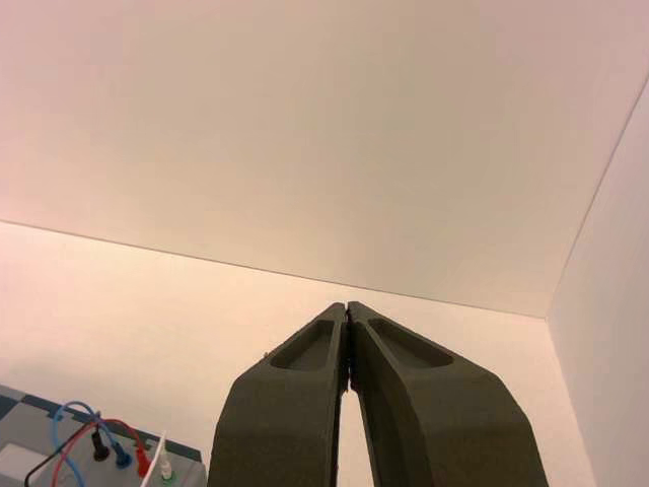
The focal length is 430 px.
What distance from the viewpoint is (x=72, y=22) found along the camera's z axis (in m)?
0.611

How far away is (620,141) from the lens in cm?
55.1

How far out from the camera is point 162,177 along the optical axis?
0.715 metres

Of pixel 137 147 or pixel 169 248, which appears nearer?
pixel 137 147

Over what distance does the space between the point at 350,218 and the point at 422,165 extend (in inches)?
5.50

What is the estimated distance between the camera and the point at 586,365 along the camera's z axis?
0.560m

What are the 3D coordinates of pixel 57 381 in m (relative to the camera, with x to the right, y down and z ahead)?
(-0.346, 0.180, 0.555)

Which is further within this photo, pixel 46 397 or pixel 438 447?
pixel 46 397

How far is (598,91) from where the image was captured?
1.722ft

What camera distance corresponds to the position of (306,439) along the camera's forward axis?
69 millimetres

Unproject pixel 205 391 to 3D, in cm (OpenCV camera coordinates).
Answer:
(-15.4, 19.2, 55.9)

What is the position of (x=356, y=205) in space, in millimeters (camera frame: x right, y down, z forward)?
(50, -59, 671)

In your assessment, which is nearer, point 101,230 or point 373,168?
point 373,168

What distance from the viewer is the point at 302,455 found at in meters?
0.069

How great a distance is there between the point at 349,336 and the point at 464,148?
52.6cm

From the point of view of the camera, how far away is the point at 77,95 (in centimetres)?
66.9

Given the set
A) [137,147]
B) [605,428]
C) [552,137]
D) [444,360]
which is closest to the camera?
[444,360]

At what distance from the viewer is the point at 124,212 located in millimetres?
771

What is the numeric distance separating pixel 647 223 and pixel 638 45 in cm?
20.8

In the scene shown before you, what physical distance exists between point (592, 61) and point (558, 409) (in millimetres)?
442

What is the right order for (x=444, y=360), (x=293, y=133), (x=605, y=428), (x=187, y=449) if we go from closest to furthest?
(x=444, y=360)
(x=187, y=449)
(x=605, y=428)
(x=293, y=133)

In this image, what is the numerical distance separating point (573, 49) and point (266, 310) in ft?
1.794

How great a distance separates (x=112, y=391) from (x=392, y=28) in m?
0.580
